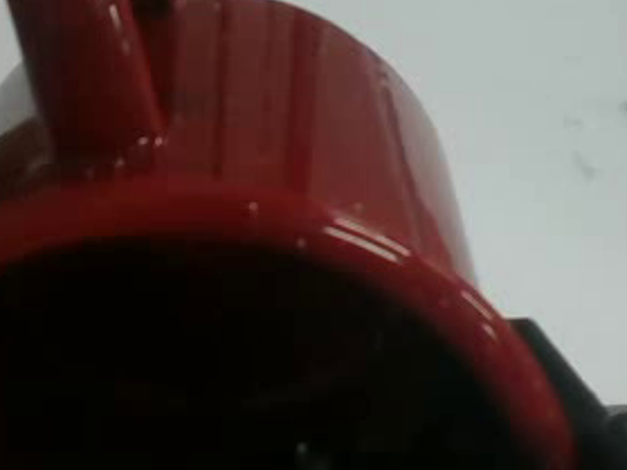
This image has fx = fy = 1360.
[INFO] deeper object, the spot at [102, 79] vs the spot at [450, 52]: spot at [450, 52]
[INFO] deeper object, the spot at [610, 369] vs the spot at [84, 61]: spot at [610, 369]
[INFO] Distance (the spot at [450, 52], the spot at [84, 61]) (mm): 420
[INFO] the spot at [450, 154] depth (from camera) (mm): 521
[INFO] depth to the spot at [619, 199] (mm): 535
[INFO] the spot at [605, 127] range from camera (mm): 549
